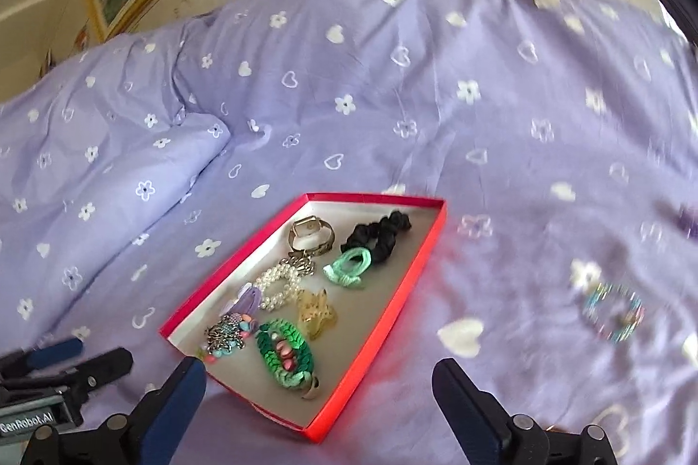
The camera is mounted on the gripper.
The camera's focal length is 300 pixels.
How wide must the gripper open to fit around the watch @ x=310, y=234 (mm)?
60 mm

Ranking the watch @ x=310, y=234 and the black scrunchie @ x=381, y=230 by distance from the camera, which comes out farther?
The watch

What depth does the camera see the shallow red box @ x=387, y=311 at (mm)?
221 mm

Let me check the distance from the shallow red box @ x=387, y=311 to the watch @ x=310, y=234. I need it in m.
0.200 m

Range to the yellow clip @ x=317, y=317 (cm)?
25.1 cm

